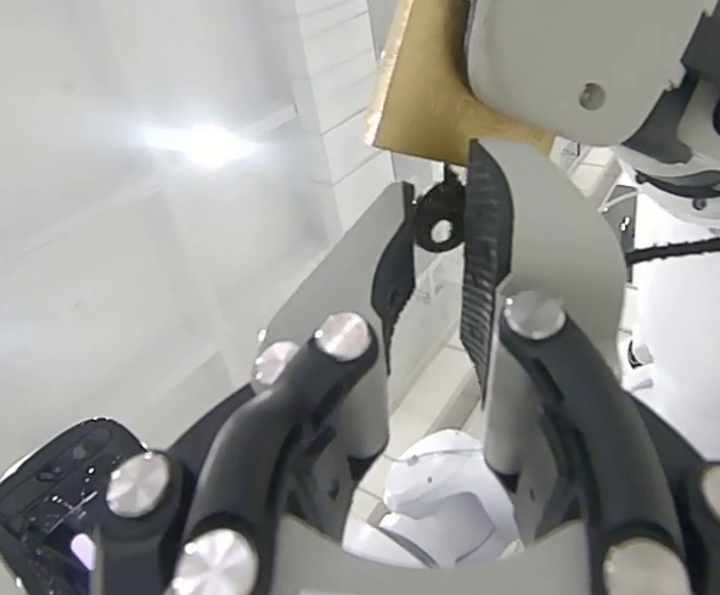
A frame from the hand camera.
<question>What's the 3D distance the padlock located at (420, 82) to the spot at (170, 128)?</question>
<answer>I'd say 4.30 metres.</answer>
<question>Estimate how far from the lens the spot at (147, 105) is.</question>
<answer>Maybe 3.85 metres.</answer>
<question>Is the padlock located at (420, 82) nearer than 0.06 metres to the camera or not? Write 1 for yes and 0 for no.</question>
<answer>0</answer>
<question>I want the one farther from the camera, the spot at (197, 335) or the spot at (170, 128).</question>
<answer>Looks like the spot at (197, 335).</answer>
<question>how far is the spot at (3, 532) from the spot at (147, 105) in real life</question>
<answer>3.70 metres</answer>
<question>So which is further, the spot at (18, 260) or the spot at (192, 321)?</question>
<answer>The spot at (192, 321) sits farther back.</answer>
